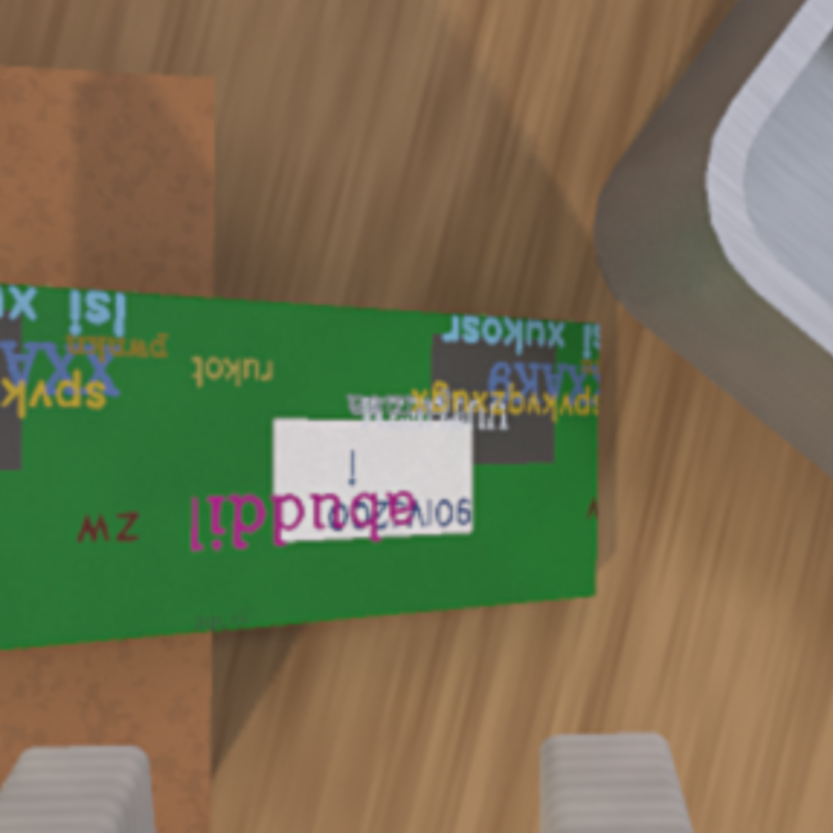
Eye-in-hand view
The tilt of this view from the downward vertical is 10°.
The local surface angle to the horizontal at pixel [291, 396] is 27°.
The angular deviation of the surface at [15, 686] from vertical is 90°.
